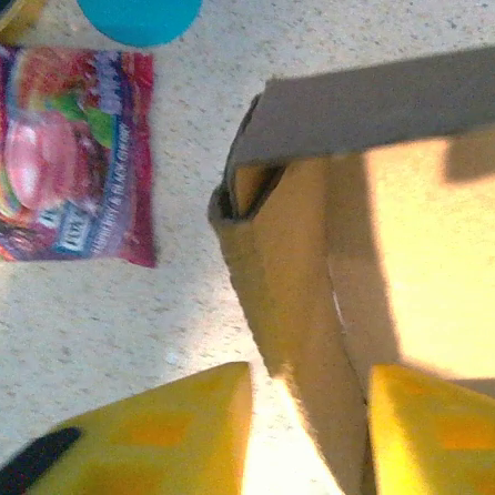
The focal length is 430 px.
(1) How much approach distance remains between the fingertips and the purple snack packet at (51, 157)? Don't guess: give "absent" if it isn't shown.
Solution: 14.4 centimeters
